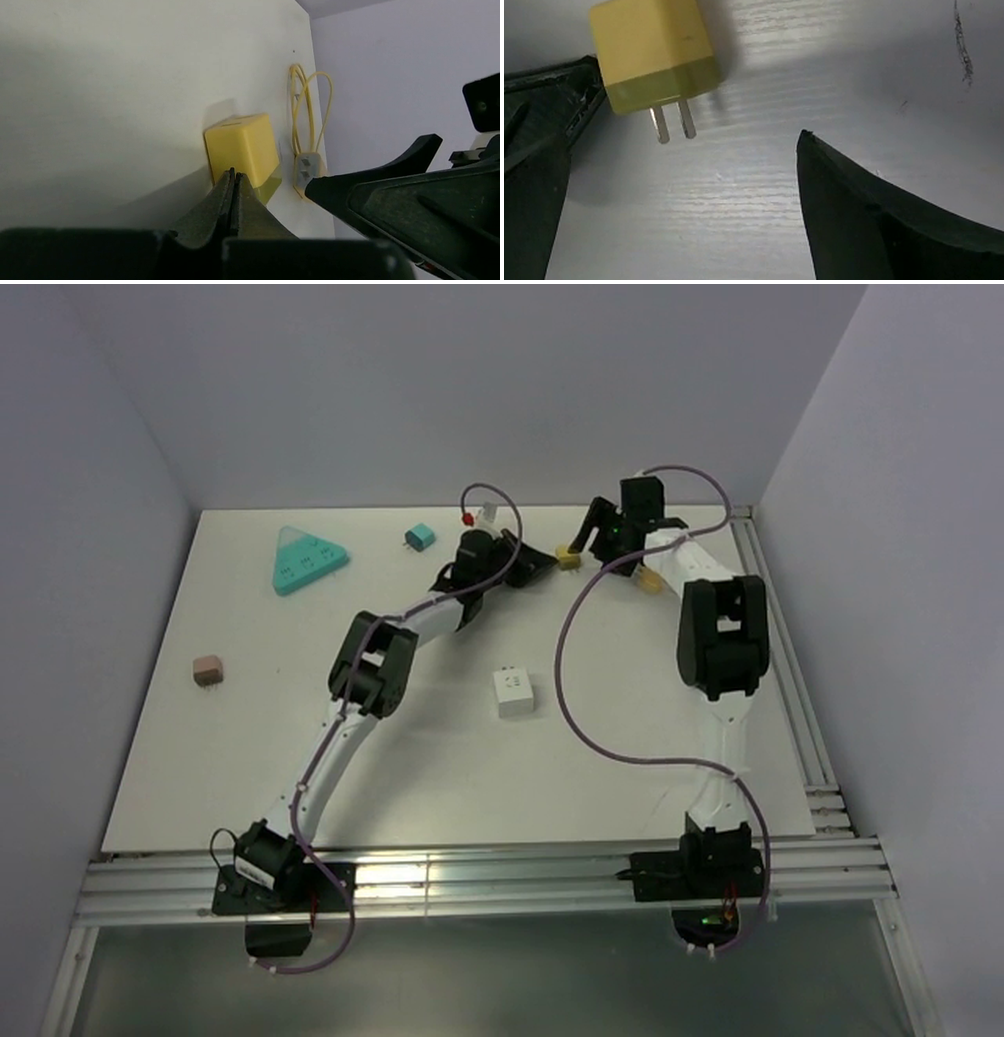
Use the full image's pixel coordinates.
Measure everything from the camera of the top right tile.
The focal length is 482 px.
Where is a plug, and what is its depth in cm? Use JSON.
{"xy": [654, 48], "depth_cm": 17.5}
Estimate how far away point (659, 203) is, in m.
0.225
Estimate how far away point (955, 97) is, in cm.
15.4
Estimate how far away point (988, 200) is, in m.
0.155
